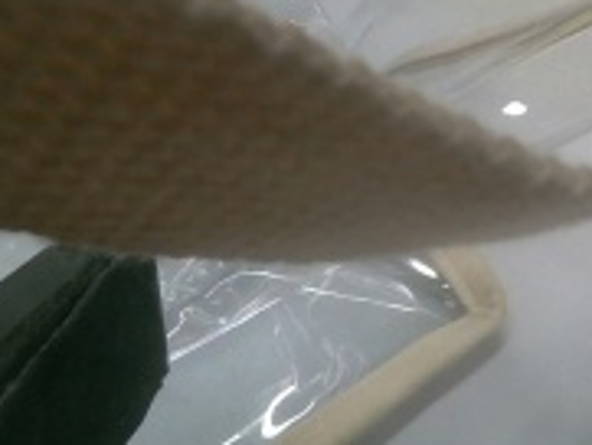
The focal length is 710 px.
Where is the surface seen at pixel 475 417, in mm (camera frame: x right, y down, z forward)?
(42, 45, 160)

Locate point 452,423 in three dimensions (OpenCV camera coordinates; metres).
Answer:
(0.036, 0.046, 0.159)

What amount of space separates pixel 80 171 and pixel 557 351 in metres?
0.155

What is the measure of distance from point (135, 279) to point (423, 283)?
0.106 meters

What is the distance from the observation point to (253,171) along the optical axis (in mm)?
43

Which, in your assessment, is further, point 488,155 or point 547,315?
point 547,315

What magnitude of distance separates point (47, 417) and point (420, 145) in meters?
0.048

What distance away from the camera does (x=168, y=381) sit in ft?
0.528

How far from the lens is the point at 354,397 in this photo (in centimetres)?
15.2

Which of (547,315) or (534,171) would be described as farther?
(547,315)

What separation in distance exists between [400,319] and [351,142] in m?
0.137

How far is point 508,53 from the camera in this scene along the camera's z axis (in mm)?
145

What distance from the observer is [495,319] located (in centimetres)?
16.7

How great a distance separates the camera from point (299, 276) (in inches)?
7.05

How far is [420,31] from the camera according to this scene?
25.8 centimetres

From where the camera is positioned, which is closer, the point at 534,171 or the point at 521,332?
the point at 534,171

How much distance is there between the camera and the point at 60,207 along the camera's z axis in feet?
0.142

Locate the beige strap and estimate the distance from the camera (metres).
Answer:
(47, 86), 0.037 metres
